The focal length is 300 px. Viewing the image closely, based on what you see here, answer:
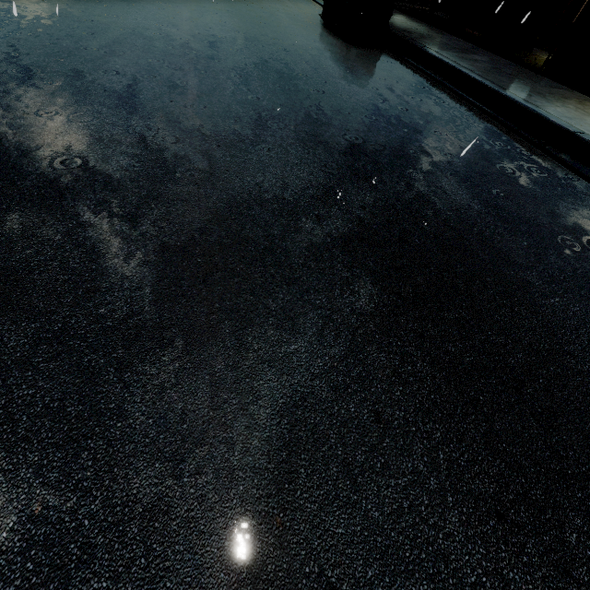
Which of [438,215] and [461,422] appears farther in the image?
[438,215]

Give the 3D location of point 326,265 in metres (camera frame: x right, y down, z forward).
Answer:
(0.25, -0.24, 2.32)

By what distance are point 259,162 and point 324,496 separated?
304 centimetres

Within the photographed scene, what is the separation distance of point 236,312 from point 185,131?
2651mm

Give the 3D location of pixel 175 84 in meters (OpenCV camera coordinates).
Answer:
(-1.74, -3.07, 4.30)

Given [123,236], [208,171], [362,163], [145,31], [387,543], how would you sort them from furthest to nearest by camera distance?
1. [145,31]
2. [362,163]
3. [208,171]
4. [123,236]
5. [387,543]

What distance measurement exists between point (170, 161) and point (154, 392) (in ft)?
7.82

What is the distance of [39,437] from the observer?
4.39 feet

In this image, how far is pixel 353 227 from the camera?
8.82 feet

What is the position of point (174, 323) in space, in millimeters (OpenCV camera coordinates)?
(-736, 172, 1806)

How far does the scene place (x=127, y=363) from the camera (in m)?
1.61

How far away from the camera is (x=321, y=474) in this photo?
4.60 ft

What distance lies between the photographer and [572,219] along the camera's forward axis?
3373 mm

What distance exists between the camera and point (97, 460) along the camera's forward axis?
1.31 meters

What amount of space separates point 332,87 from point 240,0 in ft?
26.7

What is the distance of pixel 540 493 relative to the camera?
4.87 ft

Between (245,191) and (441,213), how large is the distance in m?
2.00

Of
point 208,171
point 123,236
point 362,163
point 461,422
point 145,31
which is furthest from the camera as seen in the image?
point 145,31

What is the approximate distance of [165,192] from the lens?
2627 millimetres

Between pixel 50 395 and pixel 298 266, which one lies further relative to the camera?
pixel 298 266

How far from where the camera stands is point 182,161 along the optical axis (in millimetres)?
2986

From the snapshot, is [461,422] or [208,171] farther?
[208,171]

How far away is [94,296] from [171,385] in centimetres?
81
